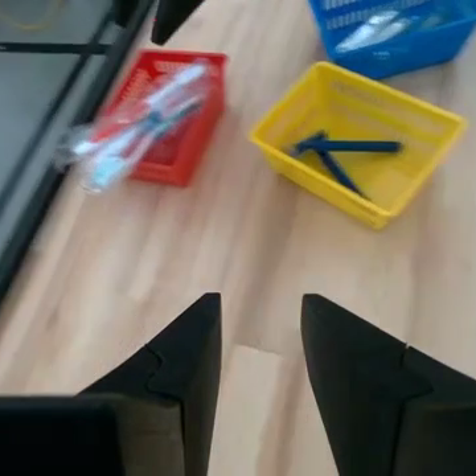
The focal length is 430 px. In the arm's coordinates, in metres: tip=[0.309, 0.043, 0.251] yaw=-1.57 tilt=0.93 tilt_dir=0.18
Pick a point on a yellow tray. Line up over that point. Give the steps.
Yellow tray: pixel (336, 103)
Spot straight below the gripper: (316, 442)
Gap right in the image ≈ 0.055 m
Gap up in the image ≈ 0.308 m
Image right, in the arm's axes = (cos(yaw), sin(yaw)) = (cos(-1.57), sin(-1.57)) = (0.001, -1.000)
Image up, in the arm's axes = (-sin(yaw), cos(yaw)) = (1.000, 0.001)
Move = gap right * image right + gap up * image up = 0.055 * (0.001, -1.000) + 0.308 * (1.000, 0.001) = (0.308, -0.055) m
New position = tip + move = (0.309, 0.043) + (0.308, -0.055) = (0.617, -0.012) m
Length of the move = sqrt(0.308^2 + (-0.055)^2) = 0.313 m
Already lined up (within 0.02 m)? 0.313 >= 0.02, so no
